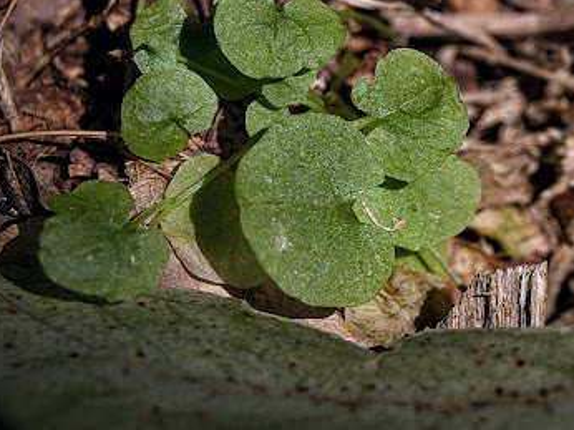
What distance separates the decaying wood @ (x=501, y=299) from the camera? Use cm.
11.6 cm
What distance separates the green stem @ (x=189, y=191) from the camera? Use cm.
11.6 cm
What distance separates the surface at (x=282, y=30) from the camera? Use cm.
11.4 cm
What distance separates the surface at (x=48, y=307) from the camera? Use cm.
10.3 cm
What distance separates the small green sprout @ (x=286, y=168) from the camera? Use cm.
10.9 cm
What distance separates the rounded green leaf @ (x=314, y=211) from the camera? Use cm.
10.9 cm
